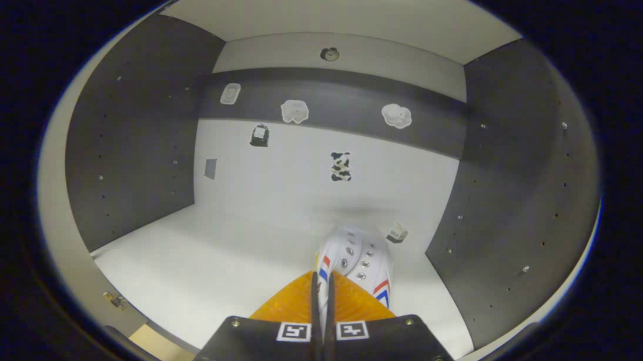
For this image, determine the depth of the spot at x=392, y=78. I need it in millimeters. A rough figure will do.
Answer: 233 millimeters
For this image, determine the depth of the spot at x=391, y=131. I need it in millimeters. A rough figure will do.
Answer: 255 millimeters
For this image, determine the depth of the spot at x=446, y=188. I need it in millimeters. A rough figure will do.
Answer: 260 millimeters
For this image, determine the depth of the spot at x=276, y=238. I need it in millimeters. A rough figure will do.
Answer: 302 millimeters
